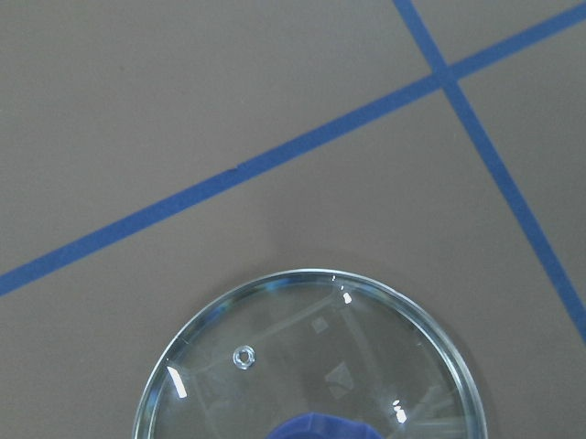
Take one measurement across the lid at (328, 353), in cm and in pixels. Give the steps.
True size ≈ 15.5 cm
Edge pixels: (164, 353), (458, 353)
Size in the image = 458 − 164 = 294 px
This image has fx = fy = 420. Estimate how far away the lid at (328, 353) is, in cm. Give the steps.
Depth = focal length × true size ÷ size in the image = 420 × 15.5 ÷ 294 = 22.1 cm
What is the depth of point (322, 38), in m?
0.25
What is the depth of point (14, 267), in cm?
22.3
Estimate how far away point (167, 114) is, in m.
0.24
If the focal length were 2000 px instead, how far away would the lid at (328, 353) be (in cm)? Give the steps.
Depth = focal length × true size ÷ size in the image = 2000 × 15.5 ÷ 294 = 105.4 cm
